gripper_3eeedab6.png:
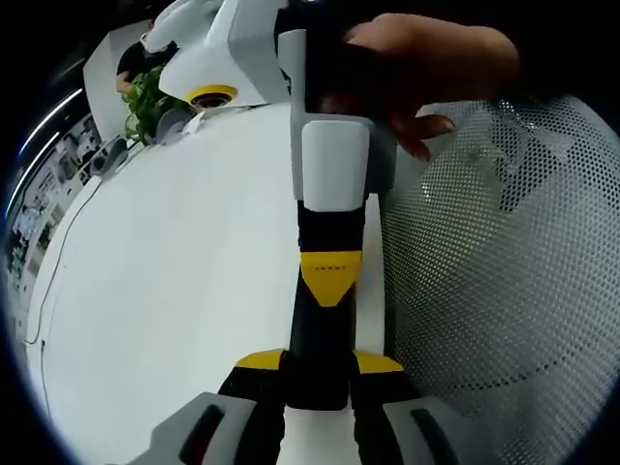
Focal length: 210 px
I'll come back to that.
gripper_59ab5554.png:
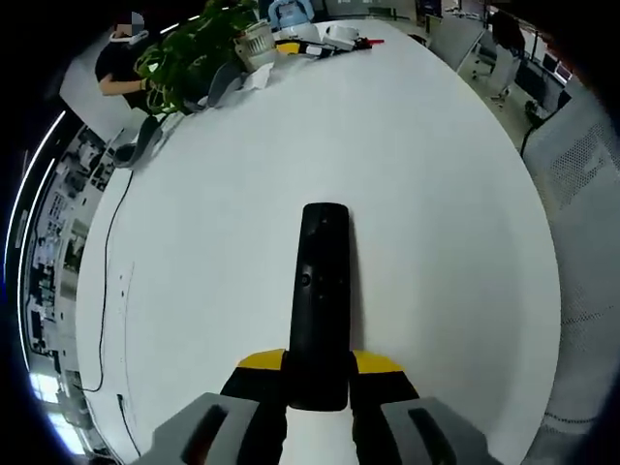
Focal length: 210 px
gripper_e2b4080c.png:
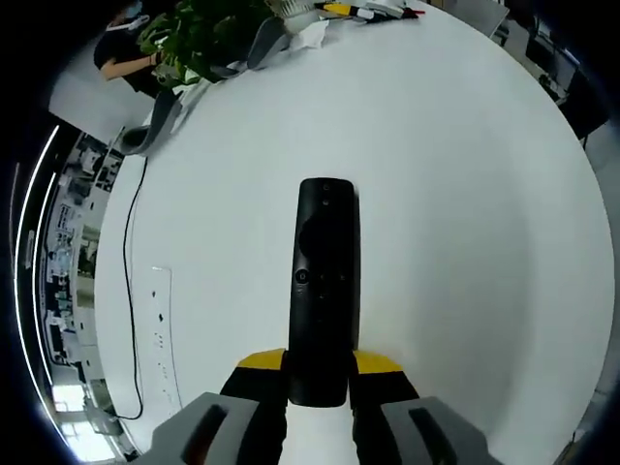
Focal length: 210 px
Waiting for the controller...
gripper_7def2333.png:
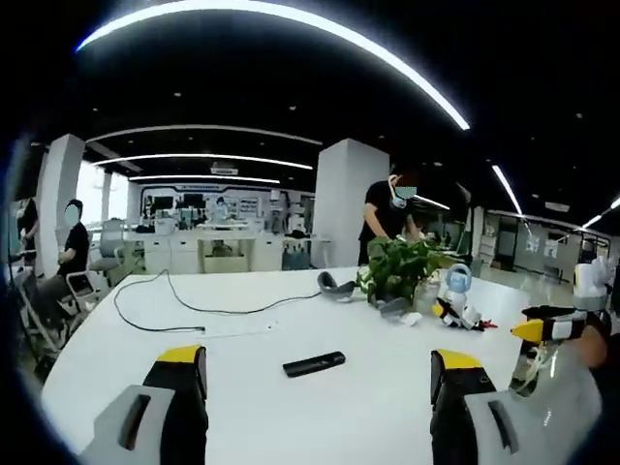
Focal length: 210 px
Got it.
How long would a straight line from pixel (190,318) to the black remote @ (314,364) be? The distance is about 42.5 centimetres.
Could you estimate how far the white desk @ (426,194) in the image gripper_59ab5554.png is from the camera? Roughly 16.3 centimetres.
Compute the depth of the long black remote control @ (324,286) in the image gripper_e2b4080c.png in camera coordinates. I'd say 11.7 centimetres.
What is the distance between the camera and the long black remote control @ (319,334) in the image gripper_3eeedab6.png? It's about 10.9 centimetres away.
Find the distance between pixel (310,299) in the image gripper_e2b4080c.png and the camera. Close to 11.5 centimetres.
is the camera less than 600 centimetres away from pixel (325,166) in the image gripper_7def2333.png Yes
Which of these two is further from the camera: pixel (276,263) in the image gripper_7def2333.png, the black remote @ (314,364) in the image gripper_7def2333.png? Pixel (276,263) in the image gripper_7def2333.png is farther.
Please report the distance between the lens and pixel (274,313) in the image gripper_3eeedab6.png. 13.6 centimetres from the camera.
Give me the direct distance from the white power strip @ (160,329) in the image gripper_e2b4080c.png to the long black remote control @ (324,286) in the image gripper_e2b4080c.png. Around 23.6 centimetres, point to point.
